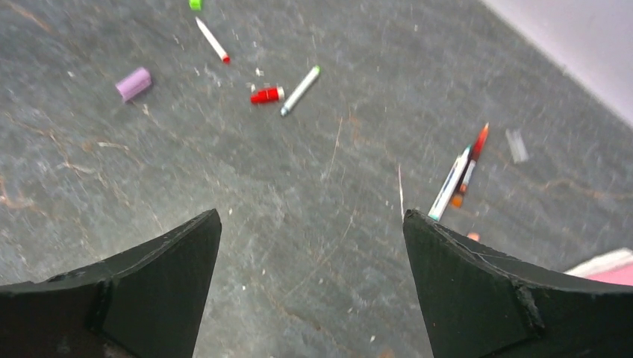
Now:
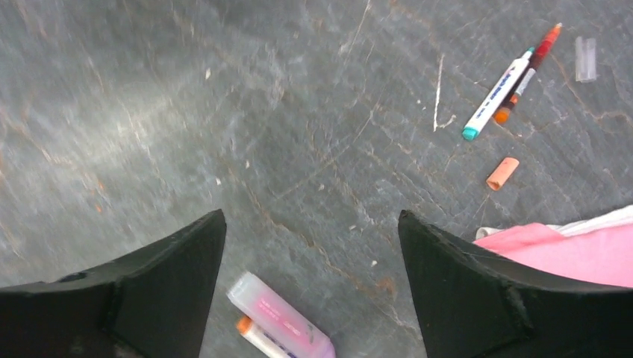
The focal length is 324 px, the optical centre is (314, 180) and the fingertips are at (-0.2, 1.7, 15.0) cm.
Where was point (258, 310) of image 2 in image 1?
out of view
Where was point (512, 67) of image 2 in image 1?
[456, 163]
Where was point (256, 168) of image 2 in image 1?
[270, 274]
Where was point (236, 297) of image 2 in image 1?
out of view
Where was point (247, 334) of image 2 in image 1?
out of view
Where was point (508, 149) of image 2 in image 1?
[470, 226]
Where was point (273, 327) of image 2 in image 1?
out of view
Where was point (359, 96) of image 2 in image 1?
[340, 207]
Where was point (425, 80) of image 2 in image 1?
[389, 186]
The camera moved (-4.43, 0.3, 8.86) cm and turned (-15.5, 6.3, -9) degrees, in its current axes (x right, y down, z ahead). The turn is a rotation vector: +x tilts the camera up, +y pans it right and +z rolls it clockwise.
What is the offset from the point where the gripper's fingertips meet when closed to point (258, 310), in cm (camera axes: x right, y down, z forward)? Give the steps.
In image 1: out of view, so can't triangulate
Estimated depth ≈ 21.7 cm
Right of the camera = (x − centre x) × depth ÷ focal length = (258 − 314) × 21.7 ÷ 324 = -3.8 cm
Down from the camera = (y − centre y) × depth ÷ focal length = (310 − 180) × 21.7 ÷ 324 = 8.7 cm
Offset = (right, down, depth) − fingertips = (-3.8, 8.7, 21.7) − (-0.2, 1.7, 15.0) = (-3.6, 7.0, 6.7) cm
If I closed now, would that point be between the fingertips? no
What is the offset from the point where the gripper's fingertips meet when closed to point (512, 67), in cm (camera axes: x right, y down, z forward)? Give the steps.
In image 1: (456, 163)
Lens distortion: small
Corrected for the turn = (456, 163) rotated by (15.5, -6.3, 9) degrees = (428, 95)
Shift in x = 428 − 512 = -84 px
Pixels from centre = 428 − 314 = 114 px
Depth = (focal length × move right − pixels from centre × move ahead) ÷ shift = (324 × (-4.43) − 114 × 8.86) ÷ (-84) = (-1435.32 − 1010.04) ÷ (-84) = -2445.36 ÷ (-84) = 29.1 cm
Right of the camera ≈ 17.9 cm
Down from the camera ≈ -10.3 cm
Offset = (right, down, depth) − fingertips = (17.9, -10.3, 29.1) − (-0.2, 1.7, 15.0) = (18.1, -12.0, 14.1) cm
If I closed now, would that point be between the fingertips? no
